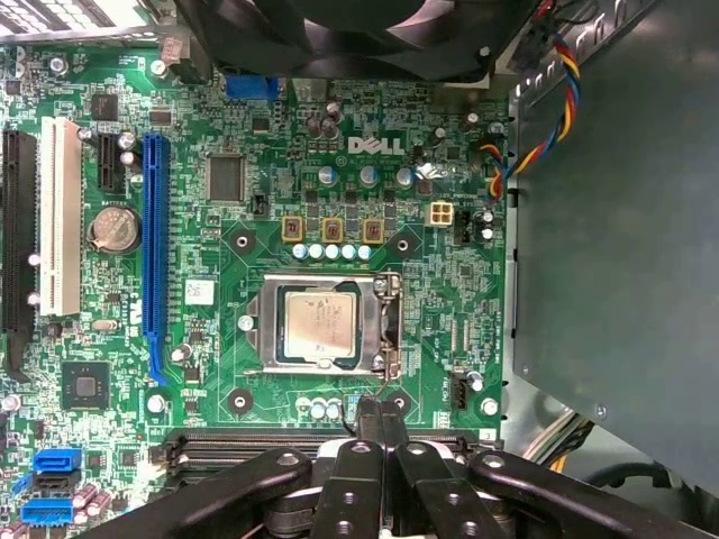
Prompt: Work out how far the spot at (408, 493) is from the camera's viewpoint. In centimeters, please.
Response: 9.6

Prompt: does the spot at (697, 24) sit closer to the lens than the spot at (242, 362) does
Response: Yes

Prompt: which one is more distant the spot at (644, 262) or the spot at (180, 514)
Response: spot at (644, 262)

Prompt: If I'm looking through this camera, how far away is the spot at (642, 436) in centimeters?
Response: 12.8

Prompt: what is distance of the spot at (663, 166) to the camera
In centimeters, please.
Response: 12.1

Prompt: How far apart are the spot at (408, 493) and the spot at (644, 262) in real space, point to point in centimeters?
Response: 9.4

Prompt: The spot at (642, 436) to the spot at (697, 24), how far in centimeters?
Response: 11.1

